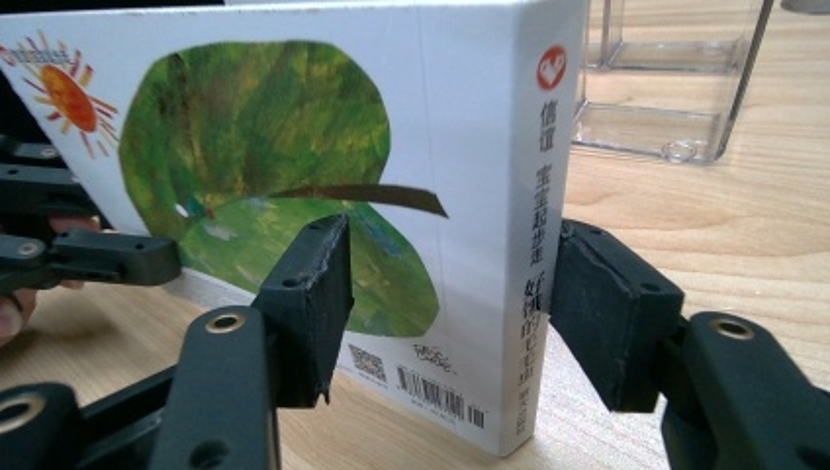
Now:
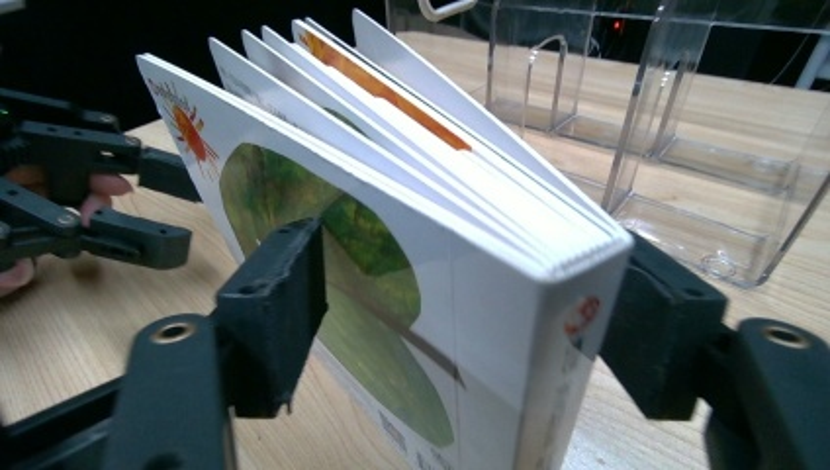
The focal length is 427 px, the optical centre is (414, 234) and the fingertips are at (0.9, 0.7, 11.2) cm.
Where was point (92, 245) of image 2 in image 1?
[66, 273]
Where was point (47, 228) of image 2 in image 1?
[9, 263]
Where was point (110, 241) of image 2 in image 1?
[84, 266]
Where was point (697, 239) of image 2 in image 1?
[657, 131]
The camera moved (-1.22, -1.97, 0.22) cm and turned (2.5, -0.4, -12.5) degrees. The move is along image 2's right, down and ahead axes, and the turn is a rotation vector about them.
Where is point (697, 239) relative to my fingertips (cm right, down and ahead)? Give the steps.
In image 1: (657, 131)
Lens distortion: small
Without the rotation = (657, 131) rotated by (-2.5, 0.4, 12.5) degrees = (674, 205)
Parallax in y = 205 − 239 = -34 px
Pixels from centre = 205 − 234 = -29 px
Depth = (focal length × move down − pixels from centre × move ahead) ÷ parallax = (427 × (-1.97) − (-29) × 0.22) ÷ (-34) = (-841.19 − (-6.38)) ÷ (-34) = -834.81 ÷ (-34) = 24.6 cm
Right of the camera ≈ 16.5 cm
Down from the camera ≈ 0.3 cm
From the fingertips = (right, down, depth) − fingertips = (16.5, 0.3, 24.6) − (0.9, 0.7, 11.2) = (15.6, -0.4, 13.4) cm
Between the fingers? no
